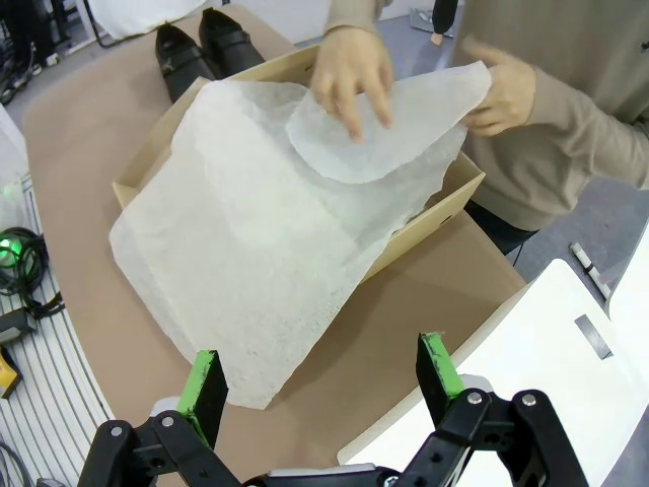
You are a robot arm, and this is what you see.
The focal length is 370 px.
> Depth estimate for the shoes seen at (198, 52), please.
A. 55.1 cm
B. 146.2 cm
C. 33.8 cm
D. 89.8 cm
A
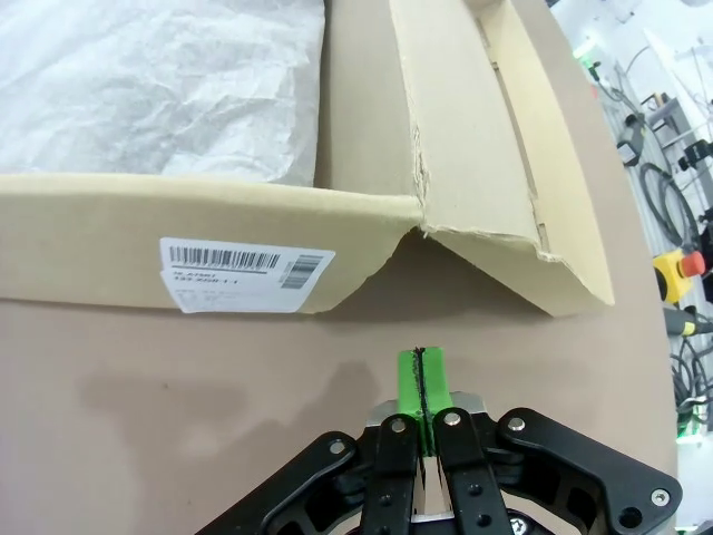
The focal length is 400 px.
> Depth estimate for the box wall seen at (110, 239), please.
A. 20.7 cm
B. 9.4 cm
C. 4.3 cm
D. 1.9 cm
B
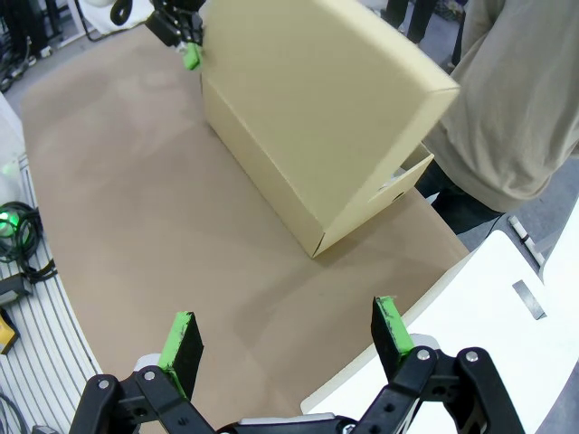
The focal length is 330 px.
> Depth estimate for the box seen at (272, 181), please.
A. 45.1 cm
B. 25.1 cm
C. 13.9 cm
A
